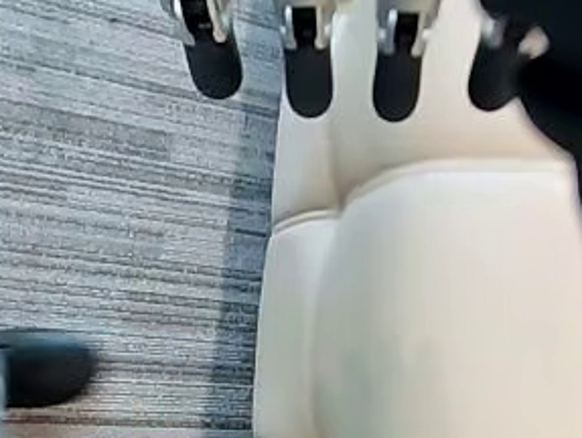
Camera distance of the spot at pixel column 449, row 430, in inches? It's roughly 12.8 inches from the lens.
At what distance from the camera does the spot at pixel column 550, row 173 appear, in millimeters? It's roughly 328 millimeters from the lens.
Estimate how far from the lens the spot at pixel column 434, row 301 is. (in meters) Roughly 0.343 meters.
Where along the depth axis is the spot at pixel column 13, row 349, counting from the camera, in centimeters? Close to 62.5 centimeters.
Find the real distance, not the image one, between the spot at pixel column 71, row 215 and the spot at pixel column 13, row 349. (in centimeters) roughly 13.1 centimeters
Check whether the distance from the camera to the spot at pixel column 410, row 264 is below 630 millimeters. Yep.
